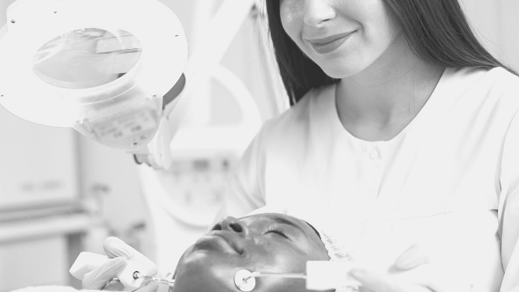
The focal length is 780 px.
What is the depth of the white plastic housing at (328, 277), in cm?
77.8
